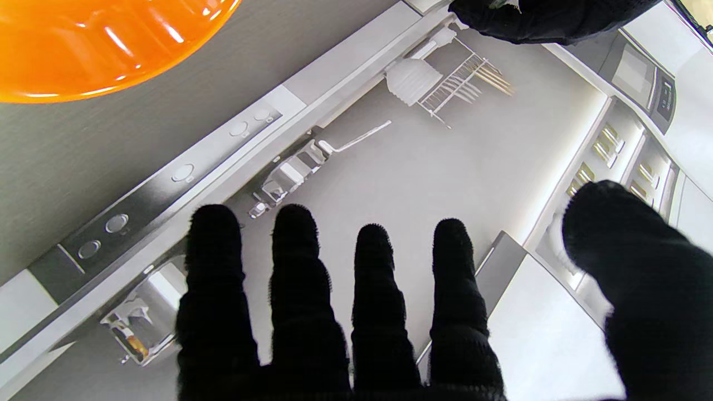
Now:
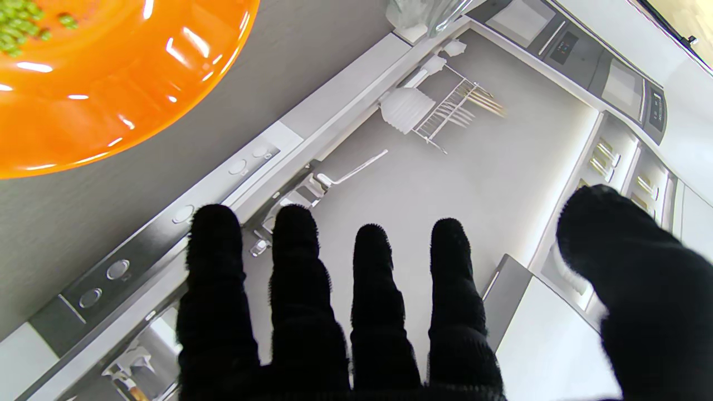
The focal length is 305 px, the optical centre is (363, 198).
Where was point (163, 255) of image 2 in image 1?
[162, 212]
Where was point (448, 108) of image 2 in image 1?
[455, 83]
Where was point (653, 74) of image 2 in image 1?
[665, 62]
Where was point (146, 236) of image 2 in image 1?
[145, 193]
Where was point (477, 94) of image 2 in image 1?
[485, 70]
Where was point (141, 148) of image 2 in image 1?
[142, 97]
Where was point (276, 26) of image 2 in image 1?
out of view
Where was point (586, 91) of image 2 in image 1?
[596, 75]
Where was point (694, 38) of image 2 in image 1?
[711, 27]
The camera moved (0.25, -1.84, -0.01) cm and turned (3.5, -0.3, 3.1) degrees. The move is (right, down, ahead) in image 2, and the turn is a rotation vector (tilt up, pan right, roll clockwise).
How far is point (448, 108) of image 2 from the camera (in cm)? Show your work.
Match in image 1: (455, 83)
Lens distortion: small
Corrected for the turn = (455, 83) rotated by (-3.5, 0.3, -3.1) degrees = (449, 99)
Parallax in y = 99 - 108 = -9 px, too small to triangulate
Estimated depth ≈ 59.0 cm
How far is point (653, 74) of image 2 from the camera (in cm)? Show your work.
Match in image 1: (665, 62)
Lens distortion: small
Corrected for the turn = (665, 62) rotated by (-3.5, 0.3, -3.1) degrees = (653, 68)
Parallax in y = 68 - 74 = -6 px, too small to triangulate
Estimated depth ≈ 85.9 cm
